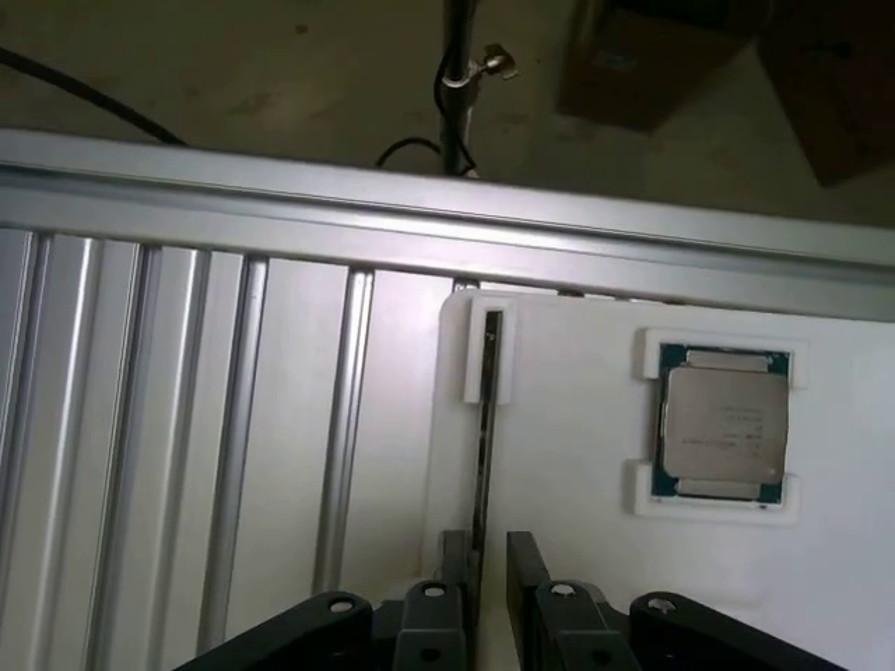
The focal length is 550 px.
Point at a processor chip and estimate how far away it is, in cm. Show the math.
Location: (725, 397)
Opposite edges: (717, 498), (726, 350)
Apparent span = √((726 − 717)² + (498 − 350)²) = 148 px
Real span ≈ 5.1 cm
Distance from the camera = focal length × real span / apparent span = 550 × 5.1 / 148 = 19.0 cm
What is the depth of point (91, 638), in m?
0.200
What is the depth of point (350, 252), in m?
0.208
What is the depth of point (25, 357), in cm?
20.6
